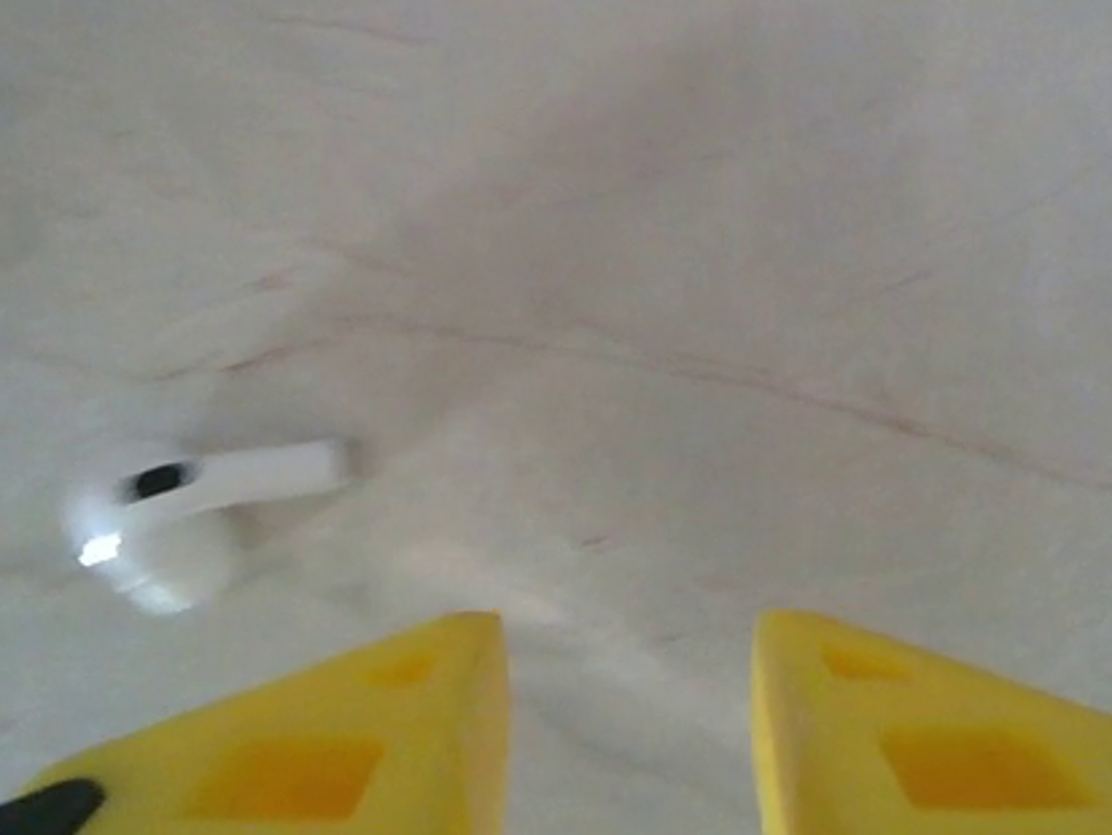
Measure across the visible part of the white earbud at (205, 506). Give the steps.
Real size ≈ 1.9 cm
Edge pixels: (205, 455), (207, 595)
Size in pixels = √((207 - 205)² + (595 - 455)²) = 140 px
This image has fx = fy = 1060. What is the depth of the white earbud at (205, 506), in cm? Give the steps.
Depth = focal length · real size / size in pixels = 1060 · 1.9 / 140 = 14.4 cm
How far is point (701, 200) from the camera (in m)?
0.119
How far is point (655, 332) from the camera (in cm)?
12.2
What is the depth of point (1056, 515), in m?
0.118
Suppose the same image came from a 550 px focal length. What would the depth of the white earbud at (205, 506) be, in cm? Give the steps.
Depth = focal length · real size / size in pixels = 550 · 1.9 / 140 = 7.5 cm
